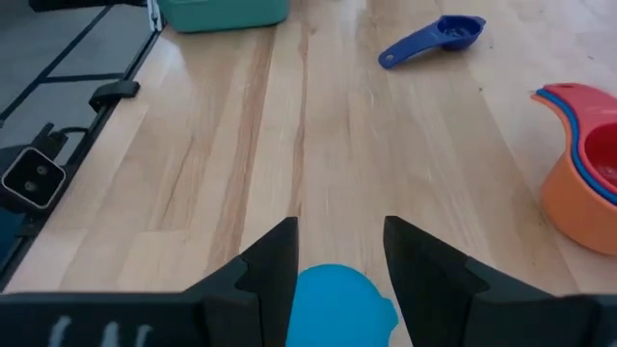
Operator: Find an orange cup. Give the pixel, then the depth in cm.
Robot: 578,197, 20cm
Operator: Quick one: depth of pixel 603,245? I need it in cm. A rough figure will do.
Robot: 20
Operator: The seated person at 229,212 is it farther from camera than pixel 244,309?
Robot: Not in this picture.
